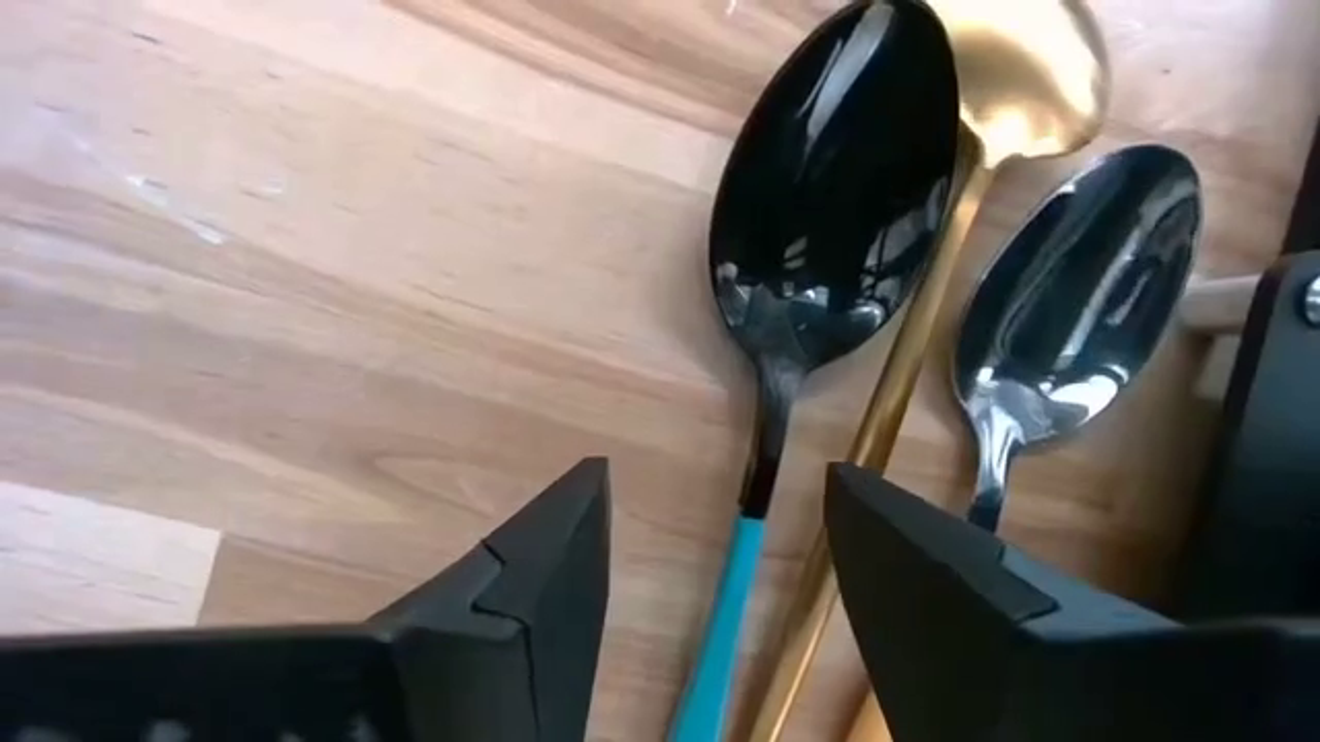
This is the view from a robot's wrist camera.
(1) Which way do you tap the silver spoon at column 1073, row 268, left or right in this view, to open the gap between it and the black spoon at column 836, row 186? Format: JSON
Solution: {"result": "right"}
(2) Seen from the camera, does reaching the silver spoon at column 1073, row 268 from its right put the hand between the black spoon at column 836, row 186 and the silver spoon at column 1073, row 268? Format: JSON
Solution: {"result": "no"}
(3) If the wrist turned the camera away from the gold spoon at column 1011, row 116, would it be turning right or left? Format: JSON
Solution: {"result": "left"}
